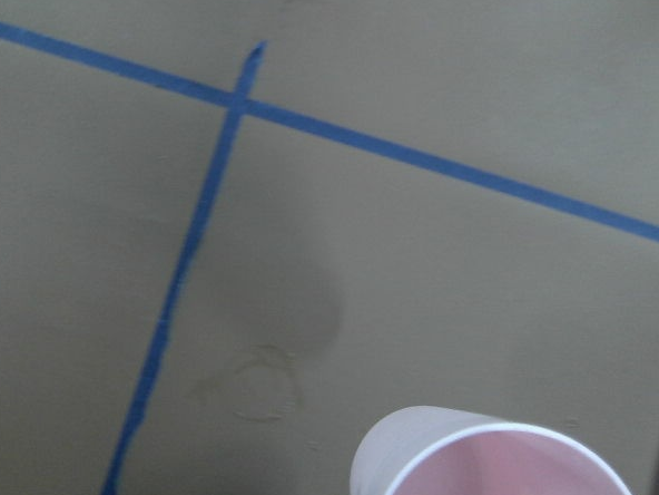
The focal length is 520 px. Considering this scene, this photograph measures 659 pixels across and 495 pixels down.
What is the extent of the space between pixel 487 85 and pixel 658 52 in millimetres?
116

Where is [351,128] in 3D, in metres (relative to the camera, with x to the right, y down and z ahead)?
(0.013, -0.069, 0.303)

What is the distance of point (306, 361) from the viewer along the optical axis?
0.288 metres

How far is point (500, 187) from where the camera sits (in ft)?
1.017

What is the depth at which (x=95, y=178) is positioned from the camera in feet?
0.932

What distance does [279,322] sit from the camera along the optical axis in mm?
289

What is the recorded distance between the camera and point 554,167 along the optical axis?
315 mm

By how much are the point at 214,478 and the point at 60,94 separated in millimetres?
227

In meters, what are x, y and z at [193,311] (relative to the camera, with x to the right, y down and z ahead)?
(-0.075, 0.035, 0.284)

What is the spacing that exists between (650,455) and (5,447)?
0.364 m

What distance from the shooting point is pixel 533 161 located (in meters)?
0.314

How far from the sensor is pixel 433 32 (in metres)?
0.313

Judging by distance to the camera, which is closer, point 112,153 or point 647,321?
point 112,153

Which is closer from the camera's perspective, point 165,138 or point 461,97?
point 165,138

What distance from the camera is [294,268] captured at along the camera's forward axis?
292 millimetres

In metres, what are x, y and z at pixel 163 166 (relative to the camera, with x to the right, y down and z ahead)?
(-0.093, -0.045, 0.289)

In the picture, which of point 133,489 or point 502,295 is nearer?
point 133,489

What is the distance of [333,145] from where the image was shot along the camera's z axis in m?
0.301

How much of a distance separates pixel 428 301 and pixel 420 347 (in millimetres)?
27

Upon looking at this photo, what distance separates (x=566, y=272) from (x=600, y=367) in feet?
0.195

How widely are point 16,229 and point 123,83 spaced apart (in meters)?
0.099
